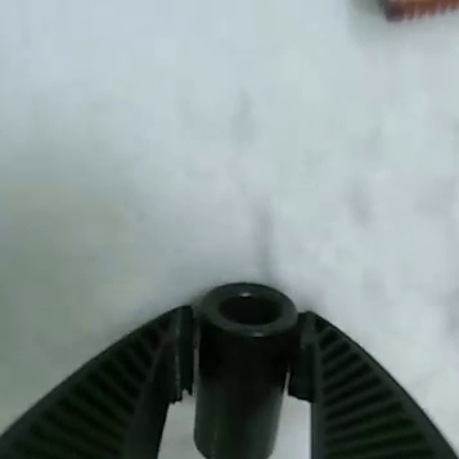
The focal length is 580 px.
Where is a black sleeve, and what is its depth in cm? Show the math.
Location: (242, 399)
Edge pixels: (199, 375), (287, 376)
Span in the image = sqrt((287 - 199)^2 + (376 - 375)^2) = 88 px
True span: about 1.9 cm
Distance from the camera = focal length * true span / span in the image = 580 * 1.9 / 88 = 12.5 cm
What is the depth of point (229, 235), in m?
0.117
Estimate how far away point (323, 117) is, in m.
0.106
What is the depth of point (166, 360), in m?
0.118
